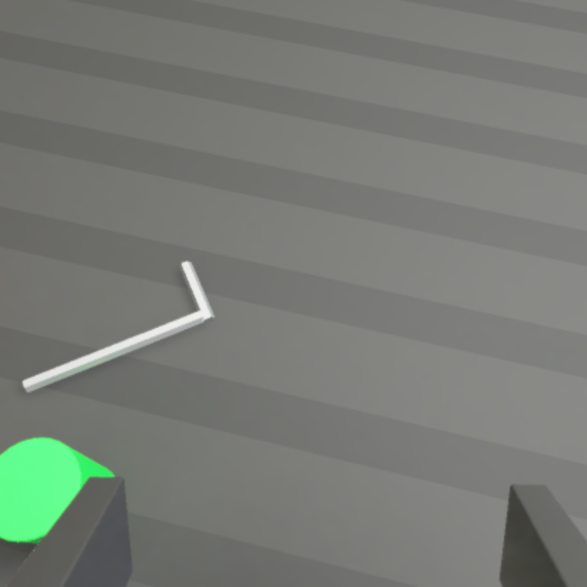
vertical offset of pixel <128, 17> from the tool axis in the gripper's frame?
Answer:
Up: 12.6 centimeters
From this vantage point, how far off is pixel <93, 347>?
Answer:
20.8 centimeters
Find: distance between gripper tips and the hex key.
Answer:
12.9 centimeters
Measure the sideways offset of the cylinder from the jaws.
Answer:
Left: 7.5 centimeters
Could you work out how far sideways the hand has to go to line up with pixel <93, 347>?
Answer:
Left: 8.5 centimeters
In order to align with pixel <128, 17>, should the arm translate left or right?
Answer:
Left
